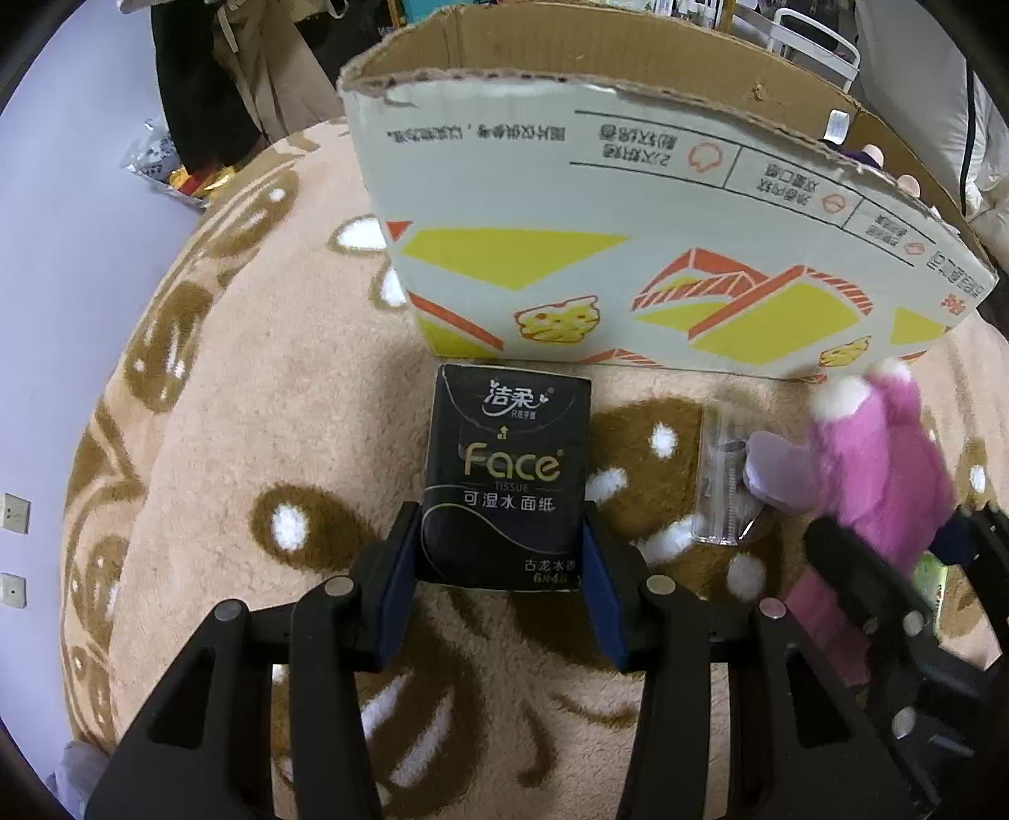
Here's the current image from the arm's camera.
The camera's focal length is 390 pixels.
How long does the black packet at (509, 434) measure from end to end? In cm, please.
6.3 cm
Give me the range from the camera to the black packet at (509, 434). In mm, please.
108 mm
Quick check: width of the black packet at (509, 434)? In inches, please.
1.7 in
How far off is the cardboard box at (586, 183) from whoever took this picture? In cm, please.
7.2 cm
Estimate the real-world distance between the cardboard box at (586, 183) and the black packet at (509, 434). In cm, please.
6.8 cm
